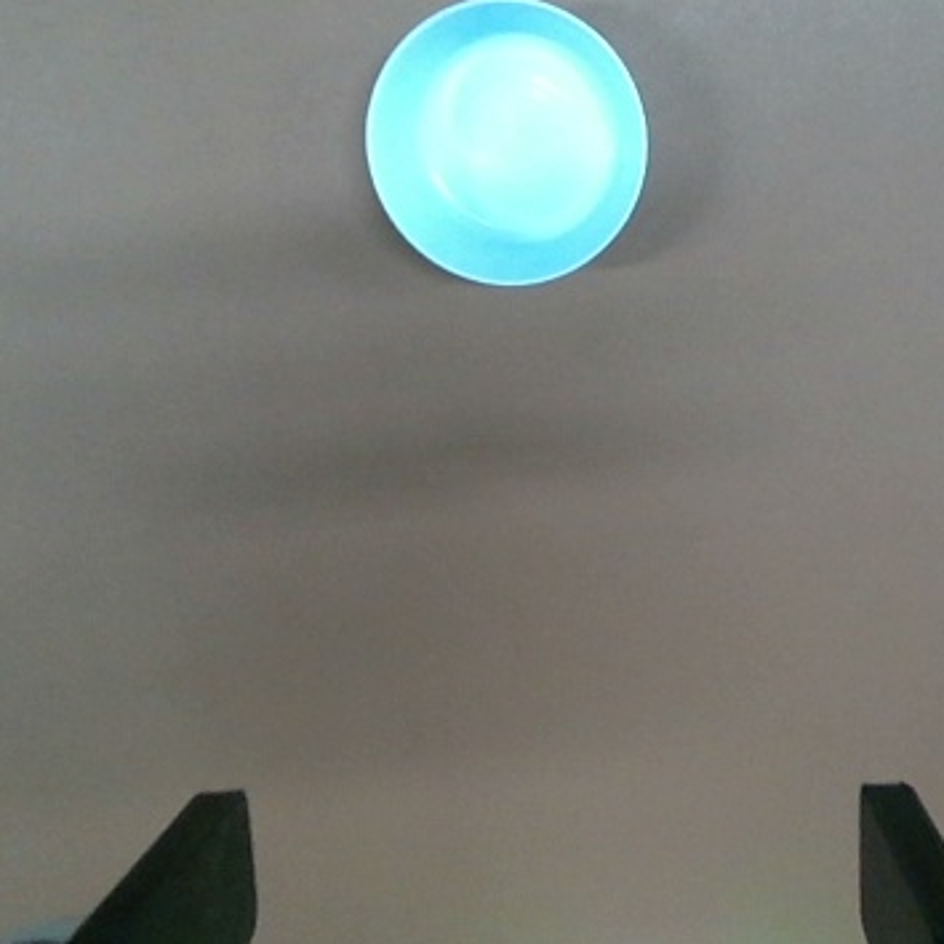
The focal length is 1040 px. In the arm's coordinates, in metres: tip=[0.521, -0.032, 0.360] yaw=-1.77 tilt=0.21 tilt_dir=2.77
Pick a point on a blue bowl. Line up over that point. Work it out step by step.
Blue bowl: at (502, 132)
Where the gripper would land: (621, 319)
Offset right in the picture ≈ -0.053 m
Offset up in the picture ≈ 0.089 m
Picture right, in the arm's axes = (cos(yaw), sin(yaw)) = (cos(-1.77), sin(-1.77)) = (-0.198, -0.980)
Picture up, in the arm's axes = (-sin(yaw), cos(yaw)) = (0.980, -0.198)
Move = offset right * picture right + offset up * picture up = -0.053 * (-0.198, -0.980) + 0.089 * (0.980, -0.198) = (0.098, 0.034) m
New position = tip + move = (0.521, -0.032) + (0.098, 0.034) = (0.619, 0.002) m
Distance to move = sqrt(0.098^2 + 0.034^2) = 0.104 m
Lined up already (within 0.02 m)? 0.104 >= 0.02, so no
